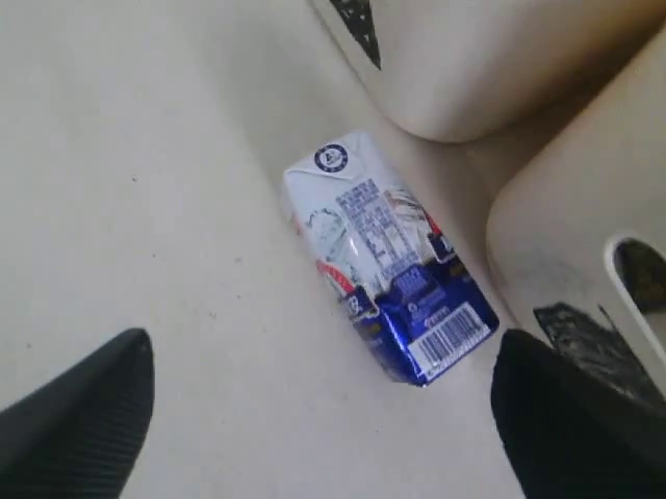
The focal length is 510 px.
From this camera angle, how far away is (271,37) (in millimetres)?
280

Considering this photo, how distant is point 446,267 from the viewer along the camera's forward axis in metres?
0.207

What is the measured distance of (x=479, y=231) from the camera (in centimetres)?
25.8

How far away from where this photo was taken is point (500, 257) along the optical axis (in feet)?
0.775

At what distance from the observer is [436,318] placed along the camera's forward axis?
197 millimetres

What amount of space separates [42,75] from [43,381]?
149 mm

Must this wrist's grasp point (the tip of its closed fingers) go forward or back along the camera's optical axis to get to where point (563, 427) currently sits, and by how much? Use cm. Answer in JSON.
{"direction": "back", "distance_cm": 3.0}

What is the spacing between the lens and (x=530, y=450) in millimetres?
102

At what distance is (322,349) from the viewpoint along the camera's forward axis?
0.233m

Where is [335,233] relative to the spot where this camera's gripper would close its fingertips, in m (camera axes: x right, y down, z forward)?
(0.002, -0.029, 0.084)

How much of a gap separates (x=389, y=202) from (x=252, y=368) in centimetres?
9.5

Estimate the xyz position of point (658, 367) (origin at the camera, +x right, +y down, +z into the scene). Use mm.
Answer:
(97, 42, 154)

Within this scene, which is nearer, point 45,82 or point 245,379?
point 245,379

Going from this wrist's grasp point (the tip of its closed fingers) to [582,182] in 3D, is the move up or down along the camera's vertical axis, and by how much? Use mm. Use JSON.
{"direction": "up", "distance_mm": 46}

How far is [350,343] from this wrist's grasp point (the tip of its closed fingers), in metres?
0.117

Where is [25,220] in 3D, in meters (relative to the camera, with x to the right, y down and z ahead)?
(-0.139, -0.003, 0.235)

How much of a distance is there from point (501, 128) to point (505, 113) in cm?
2.5

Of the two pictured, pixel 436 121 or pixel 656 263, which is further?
pixel 436 121

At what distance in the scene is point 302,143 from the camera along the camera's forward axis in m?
0.260

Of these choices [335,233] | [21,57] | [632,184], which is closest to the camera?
[632,184]

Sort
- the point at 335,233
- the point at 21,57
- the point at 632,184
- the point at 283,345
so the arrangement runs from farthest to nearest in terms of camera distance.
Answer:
the point at 21,57
the point at 283,345
the point at 335,233
the point at 632,184

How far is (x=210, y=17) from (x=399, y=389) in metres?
0.215

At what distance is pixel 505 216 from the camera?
226mm

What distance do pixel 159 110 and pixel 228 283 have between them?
9.6 cm

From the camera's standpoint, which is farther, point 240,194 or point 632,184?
point 240,194

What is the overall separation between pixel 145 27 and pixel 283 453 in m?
0.223

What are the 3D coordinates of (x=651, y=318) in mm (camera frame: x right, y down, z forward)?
(97, 28, 157)
